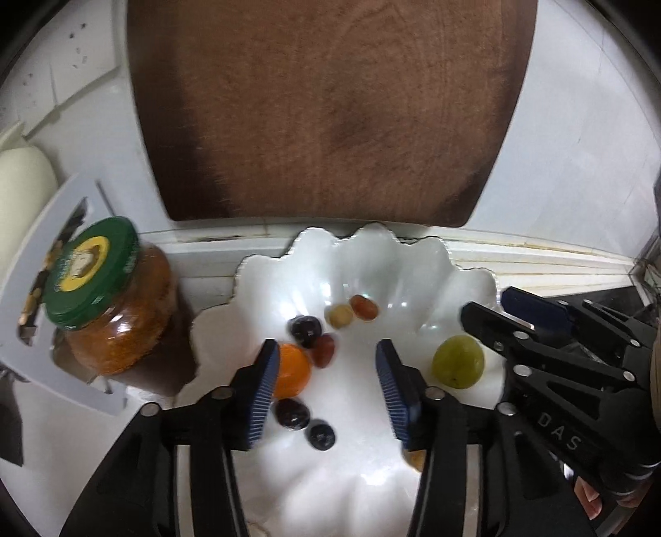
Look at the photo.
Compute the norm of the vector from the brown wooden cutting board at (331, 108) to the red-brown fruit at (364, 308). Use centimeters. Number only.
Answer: 17.5
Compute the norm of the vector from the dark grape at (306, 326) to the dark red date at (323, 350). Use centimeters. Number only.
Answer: 2.5
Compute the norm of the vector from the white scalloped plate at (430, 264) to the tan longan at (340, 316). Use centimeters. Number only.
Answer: 10.2
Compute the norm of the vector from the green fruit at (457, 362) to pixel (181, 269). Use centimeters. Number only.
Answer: 29.6
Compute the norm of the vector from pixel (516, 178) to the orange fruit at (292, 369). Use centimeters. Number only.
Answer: 28.4
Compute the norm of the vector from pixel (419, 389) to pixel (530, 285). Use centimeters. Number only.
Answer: 35.3
